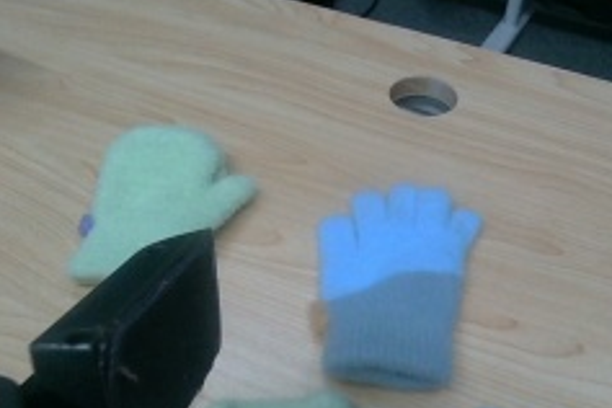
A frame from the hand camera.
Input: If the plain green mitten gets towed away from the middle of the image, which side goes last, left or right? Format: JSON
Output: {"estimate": "right"}
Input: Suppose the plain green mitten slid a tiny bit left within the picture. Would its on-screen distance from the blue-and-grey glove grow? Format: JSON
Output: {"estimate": "yes"}
